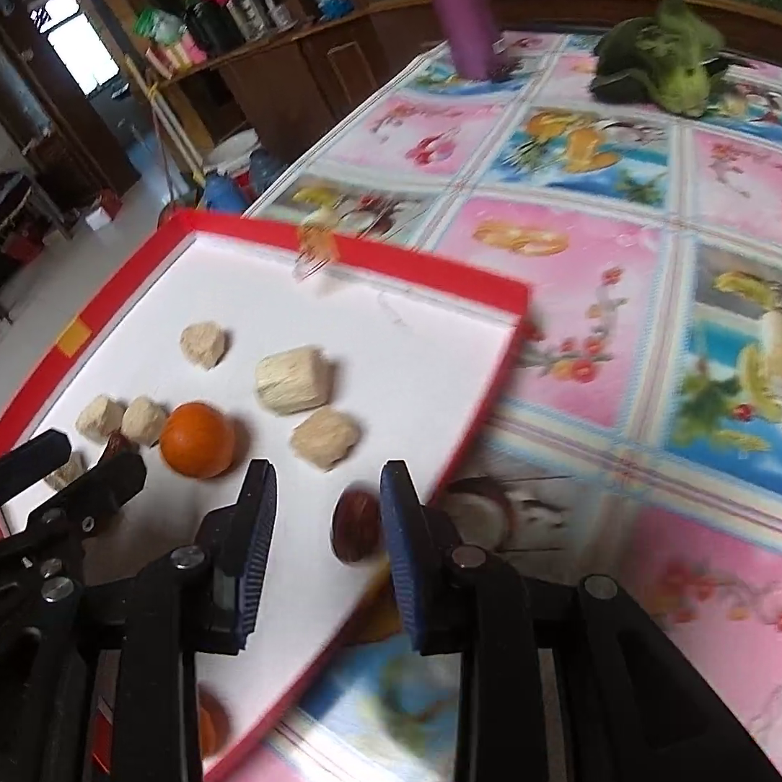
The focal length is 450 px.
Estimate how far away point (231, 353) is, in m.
0.230
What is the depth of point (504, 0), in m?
0.784
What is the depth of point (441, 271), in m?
0.189
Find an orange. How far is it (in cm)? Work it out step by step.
Pixel: (198, 440)
Opposite edges: (185, 477), (219, 409)
Size in the image = sqrt((219 - 185)**2 + (477 - 409)**2) = 76 px
Actual size ~ 3.1 cm
Distance from the camera = focal length * actual size / size in the image = 450 * 3.1 / 76 = 18.4 cm
